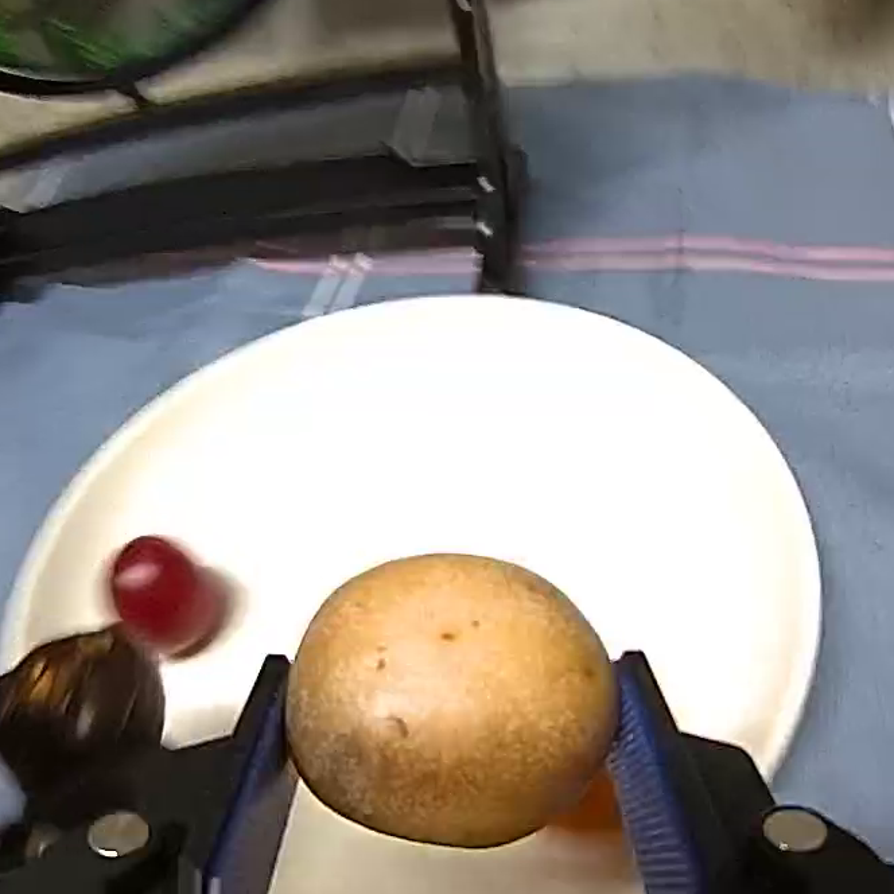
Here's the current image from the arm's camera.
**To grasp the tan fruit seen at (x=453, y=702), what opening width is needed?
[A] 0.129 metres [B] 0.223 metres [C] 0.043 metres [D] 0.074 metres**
[C] 0.043 metres

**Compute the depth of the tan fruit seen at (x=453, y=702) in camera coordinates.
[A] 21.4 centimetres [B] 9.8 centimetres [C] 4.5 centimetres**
[B] 9.8 centimetres

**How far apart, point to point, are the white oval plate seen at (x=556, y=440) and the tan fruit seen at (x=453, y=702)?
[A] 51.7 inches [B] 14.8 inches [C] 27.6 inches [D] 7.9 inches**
[D] 7.9 inches

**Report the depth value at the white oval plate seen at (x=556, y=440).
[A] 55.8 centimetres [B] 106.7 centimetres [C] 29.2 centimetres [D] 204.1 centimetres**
[C] 29.2 centimetres

